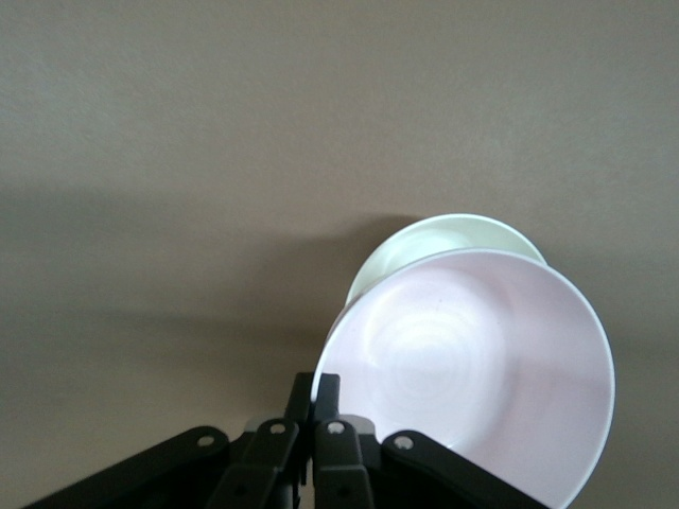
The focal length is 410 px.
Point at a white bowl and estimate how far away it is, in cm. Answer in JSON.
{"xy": [474, 349], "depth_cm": 20.0}
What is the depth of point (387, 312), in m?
0.193
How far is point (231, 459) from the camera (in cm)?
11.3
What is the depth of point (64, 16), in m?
0.214
